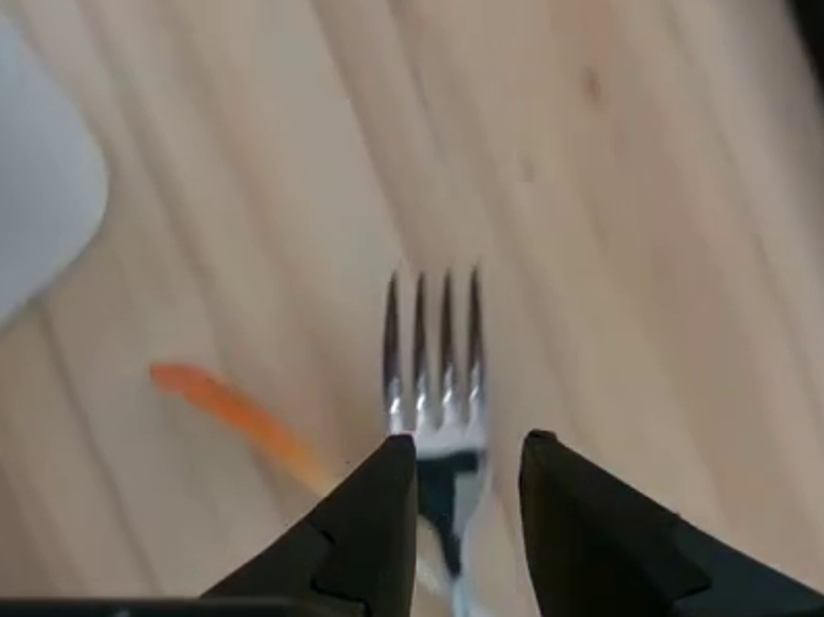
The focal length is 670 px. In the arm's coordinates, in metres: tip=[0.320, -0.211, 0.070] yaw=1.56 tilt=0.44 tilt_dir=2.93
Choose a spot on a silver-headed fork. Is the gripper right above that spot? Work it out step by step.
Silver-headed fork: pixel (437, 417)
Spot straight below the gripper: (431, 433)
Offset right in the image ~ 0.002 m
Offset up in the image ~ 0.005 m
Image right, in the arm's axes = (cos(yaw), sin(yaw)) = (cos(1.56), sin(1.56)) = (0.011, 1.000)
Image up, in the arm's axes = (-sin(yaw), cos(yaw)) = (-1.000, 0.011)
Move = offset right * image right + offset up * image up = 0.002 * (0.011, 1.000) + 0.005 * (-1.000, 0.011) = (-0.005, 0.002) m
Target = tip + move = (0.320, -0.211) + (-0.005, 0.002) = (0.315, -0.209) m
Length of the move = sqrt((-0.005)**2 + 0.002**2) = 0.005 m
Lined up (within 0.02 m)? 0.005 < 0.02, so yes
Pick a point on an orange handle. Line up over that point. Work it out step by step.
Orange handle: pixel (234, 415)
Spot straight below the gripper: (431, 433)
Offset right in the image ~ -0.051 m
Offset up in the image ~ 0.005 m
Image right, in the arm's axes = (cos(yaw), sin(yaw)) = (cos(1.56), sin(1.56)) = (0.011, 1.000)
Image up, in the arm's axes = (-sin(yaw), cos(yaw)) = (-1.000, 0.011)
Move = offset right * image right + offset up * image up = -0.051 * (0.011, 1.000) + 0.005 * (-1.000, 0.011) = (-0.006, -0.051) m
Target = tip + move = (0.320, -0.211) + (-0.006, -0.051) = (0.314, -0.262) m
Length of the move = sqrt((-0.006)**2 + (-0.051)**2) = 0.051 m
Lined up to begin with (within 0.02 m)? 0.051 >= 0.02, so no
